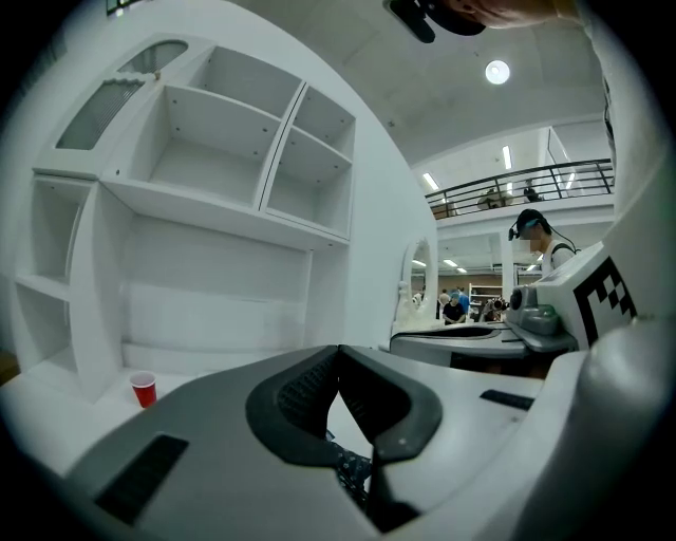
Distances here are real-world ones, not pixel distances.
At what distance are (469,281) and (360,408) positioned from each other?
6755 millimetres

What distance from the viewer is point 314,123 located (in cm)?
62.4

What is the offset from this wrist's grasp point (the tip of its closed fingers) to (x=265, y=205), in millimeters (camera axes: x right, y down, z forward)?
(-186, -210, 247)

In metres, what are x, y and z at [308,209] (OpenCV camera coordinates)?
(-0.135, -0.274, 0.704)

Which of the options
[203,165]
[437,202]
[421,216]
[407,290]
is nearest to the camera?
[203,165]

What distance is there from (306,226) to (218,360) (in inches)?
21.73

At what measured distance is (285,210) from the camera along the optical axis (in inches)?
25.01

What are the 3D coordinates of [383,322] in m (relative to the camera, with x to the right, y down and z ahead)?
(0.313, 0.369, 1.039)

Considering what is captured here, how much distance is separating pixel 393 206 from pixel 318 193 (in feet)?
2.293

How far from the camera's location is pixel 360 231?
89.7 centimetres

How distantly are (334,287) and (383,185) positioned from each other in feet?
3.122

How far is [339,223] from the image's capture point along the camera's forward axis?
0.554 metres

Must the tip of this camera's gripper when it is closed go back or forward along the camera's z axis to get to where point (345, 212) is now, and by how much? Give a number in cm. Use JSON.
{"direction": "forward", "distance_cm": 42.8}

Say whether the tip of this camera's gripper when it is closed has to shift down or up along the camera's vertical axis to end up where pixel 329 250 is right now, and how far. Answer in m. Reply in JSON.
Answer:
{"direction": "up", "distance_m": 0.123}

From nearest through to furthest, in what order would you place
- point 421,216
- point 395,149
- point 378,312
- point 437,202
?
point 378,312, point 395,149, point 421,216, point 437,202

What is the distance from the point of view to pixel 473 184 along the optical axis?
3075 mm

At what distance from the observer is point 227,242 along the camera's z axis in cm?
50.3

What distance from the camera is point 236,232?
49.8cm

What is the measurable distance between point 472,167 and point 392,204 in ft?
16.917

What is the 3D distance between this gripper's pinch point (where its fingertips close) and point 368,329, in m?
0.888

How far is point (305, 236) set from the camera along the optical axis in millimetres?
479

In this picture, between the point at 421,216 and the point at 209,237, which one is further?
the point at 421,216

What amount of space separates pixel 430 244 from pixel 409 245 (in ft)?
1.234

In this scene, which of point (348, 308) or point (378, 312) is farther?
point (378, 312)

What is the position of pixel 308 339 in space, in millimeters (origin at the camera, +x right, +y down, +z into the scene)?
(-123, 297, 631)

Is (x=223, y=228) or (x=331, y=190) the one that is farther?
(x=331, y=190)

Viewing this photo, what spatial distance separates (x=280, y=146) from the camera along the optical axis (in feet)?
1.238
